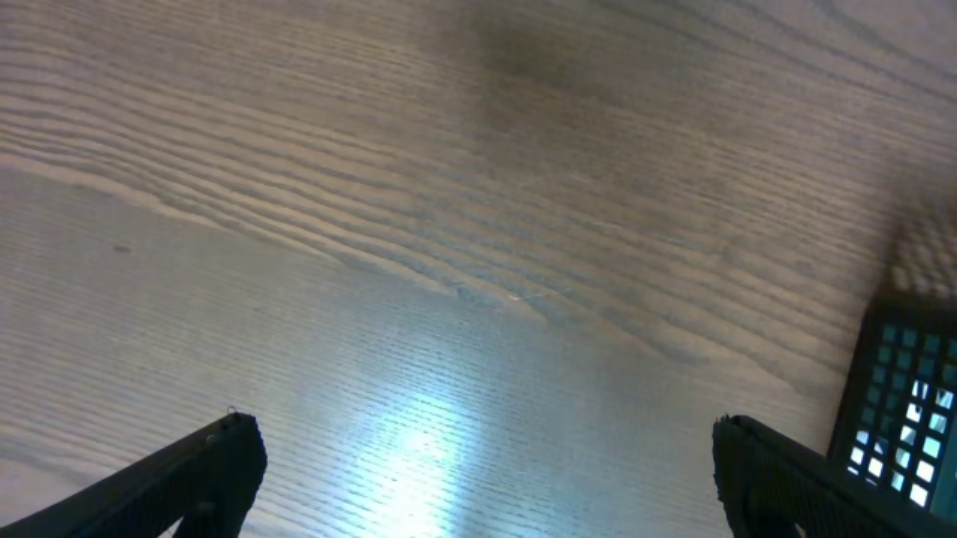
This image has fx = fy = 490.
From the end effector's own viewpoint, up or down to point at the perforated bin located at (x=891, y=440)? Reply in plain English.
To point right at the perforated bin located at (x=891, y=440), the image-frame shift for the gripper is down.
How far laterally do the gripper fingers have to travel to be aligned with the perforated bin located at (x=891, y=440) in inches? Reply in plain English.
Relative to the jaws, the side-to-side position of the perforated bin located at (x=891, y=440) is 9.2 in to the right.
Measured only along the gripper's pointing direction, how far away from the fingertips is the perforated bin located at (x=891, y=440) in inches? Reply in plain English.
The forward offset of the perforated bin located at (x=891, y=440) from the gripper's fingertips along the gripper's axis is 5.3 in.
